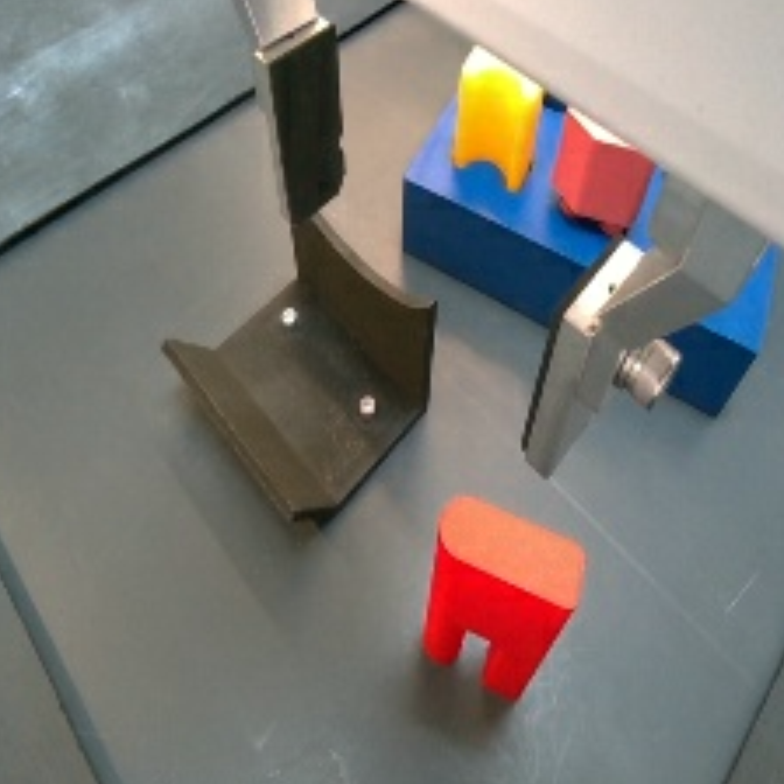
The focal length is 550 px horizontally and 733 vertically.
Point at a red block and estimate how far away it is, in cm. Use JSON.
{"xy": [502, 579], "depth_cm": 19.2}
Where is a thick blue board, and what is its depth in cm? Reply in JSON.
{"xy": [519, 250], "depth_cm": 34.9}
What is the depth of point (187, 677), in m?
0.273
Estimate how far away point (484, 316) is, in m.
0.377
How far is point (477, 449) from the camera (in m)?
0.331
